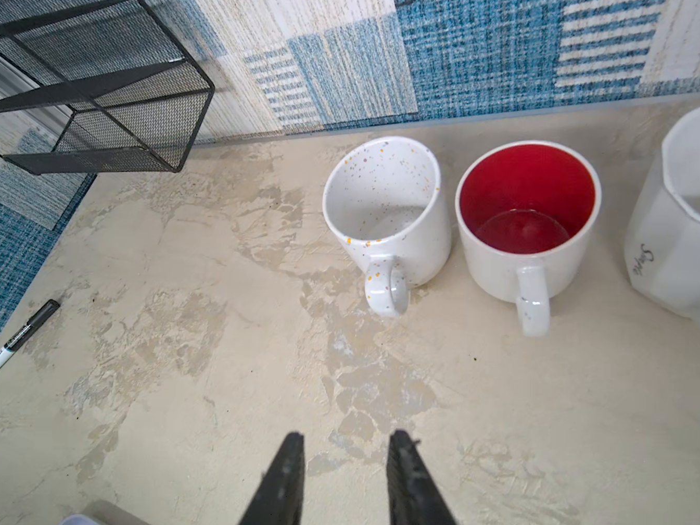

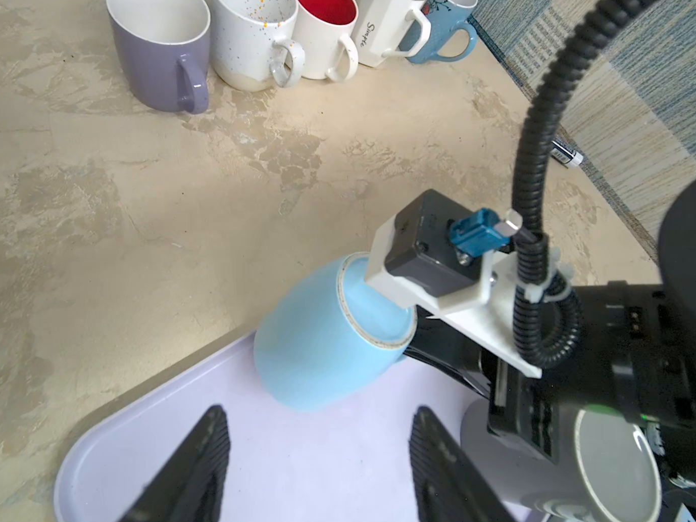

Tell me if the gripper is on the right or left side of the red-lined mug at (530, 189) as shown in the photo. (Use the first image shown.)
left

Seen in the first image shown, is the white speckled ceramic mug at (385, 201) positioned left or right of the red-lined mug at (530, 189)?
left

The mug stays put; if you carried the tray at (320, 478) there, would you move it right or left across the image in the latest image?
left

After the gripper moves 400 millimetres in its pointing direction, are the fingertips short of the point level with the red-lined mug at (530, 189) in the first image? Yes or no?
no

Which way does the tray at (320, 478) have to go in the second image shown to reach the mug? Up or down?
up

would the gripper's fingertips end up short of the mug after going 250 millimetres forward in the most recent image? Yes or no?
yes

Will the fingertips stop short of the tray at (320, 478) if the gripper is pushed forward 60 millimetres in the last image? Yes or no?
yes

